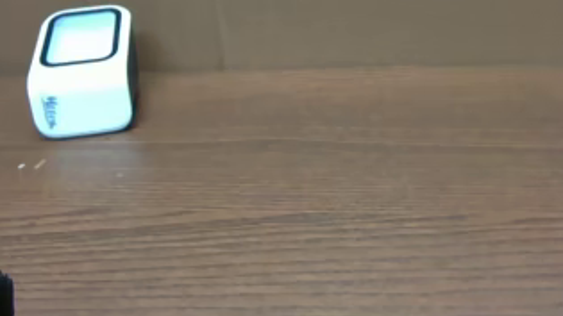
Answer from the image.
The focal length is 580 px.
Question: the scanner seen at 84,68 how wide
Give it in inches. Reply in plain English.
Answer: The width across the scanner seen at 84,68 works out to 3.7in.

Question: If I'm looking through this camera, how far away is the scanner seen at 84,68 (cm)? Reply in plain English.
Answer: The scanner seen at 84,68 has a depth from the camera of 51.8cm.

